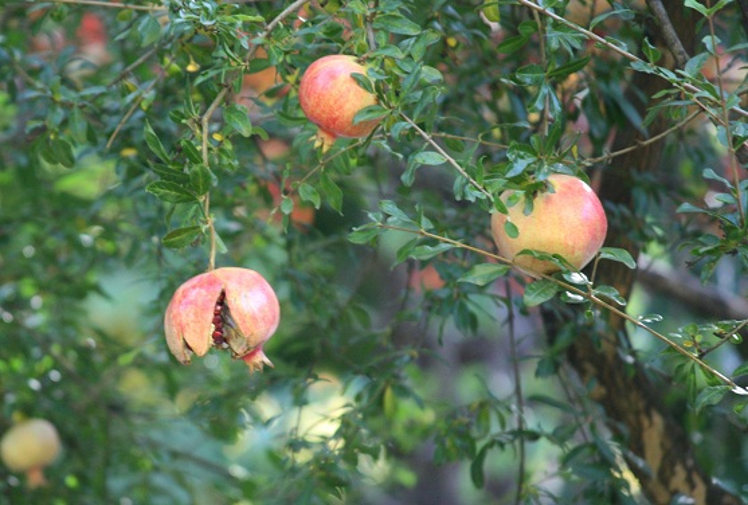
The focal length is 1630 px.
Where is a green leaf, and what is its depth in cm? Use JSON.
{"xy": [485, 273], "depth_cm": 125.4}
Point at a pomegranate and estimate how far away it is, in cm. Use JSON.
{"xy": [553, 226], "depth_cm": 122.9}
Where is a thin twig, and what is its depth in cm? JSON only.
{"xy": [645, 141], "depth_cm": 140.2}
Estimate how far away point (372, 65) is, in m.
1.300
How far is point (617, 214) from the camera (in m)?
1.724
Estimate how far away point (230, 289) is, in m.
1.226
